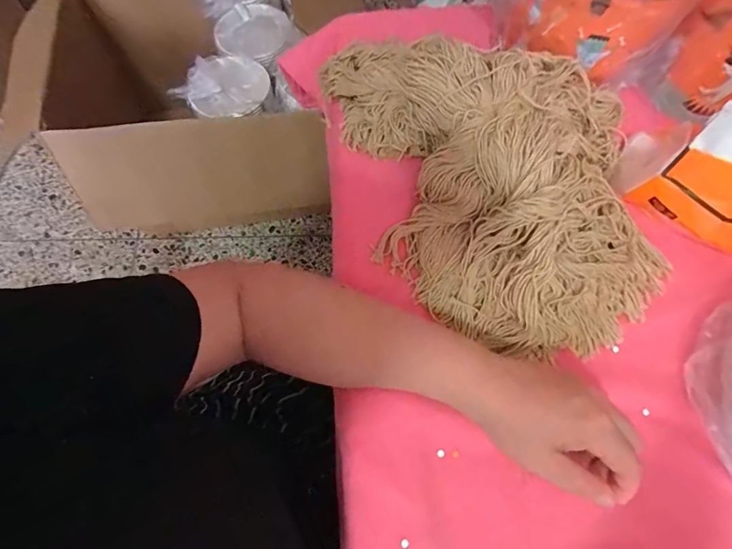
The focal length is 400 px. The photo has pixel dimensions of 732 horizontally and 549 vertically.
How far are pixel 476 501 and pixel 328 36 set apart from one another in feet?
1.700

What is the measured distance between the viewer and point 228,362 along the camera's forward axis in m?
0.333

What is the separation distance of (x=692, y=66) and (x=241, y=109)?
2.357 feet

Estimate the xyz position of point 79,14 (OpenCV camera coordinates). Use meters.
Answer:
(-0.721, -0.656, 1.019)

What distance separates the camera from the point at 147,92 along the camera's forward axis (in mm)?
1347

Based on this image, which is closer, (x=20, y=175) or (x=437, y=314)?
(x=437, y=314)

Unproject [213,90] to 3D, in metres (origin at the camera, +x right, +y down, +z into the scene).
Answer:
(-0.294, -0.355, 0.777)

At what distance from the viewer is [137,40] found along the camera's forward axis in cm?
115.1

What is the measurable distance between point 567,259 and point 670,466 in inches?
6.97

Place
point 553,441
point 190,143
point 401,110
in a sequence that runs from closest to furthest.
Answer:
point 553,441, point 401,110, point 190,143

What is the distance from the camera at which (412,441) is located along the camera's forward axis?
32.3 cm

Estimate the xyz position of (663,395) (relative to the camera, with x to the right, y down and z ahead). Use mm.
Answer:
(249, 101, 338)

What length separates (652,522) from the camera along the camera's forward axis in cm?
30.4

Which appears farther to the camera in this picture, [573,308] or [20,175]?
[20,175]

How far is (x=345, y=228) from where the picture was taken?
1.350 feet

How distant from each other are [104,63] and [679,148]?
4.732 feet

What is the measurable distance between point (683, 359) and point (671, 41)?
319mm

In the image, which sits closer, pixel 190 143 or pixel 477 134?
pixel 477 134

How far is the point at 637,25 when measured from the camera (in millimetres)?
354

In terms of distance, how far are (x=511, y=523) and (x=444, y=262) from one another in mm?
209

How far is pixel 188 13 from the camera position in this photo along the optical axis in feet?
3.664

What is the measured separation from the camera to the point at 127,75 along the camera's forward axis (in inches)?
49.67

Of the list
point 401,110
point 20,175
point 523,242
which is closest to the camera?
point 523,242
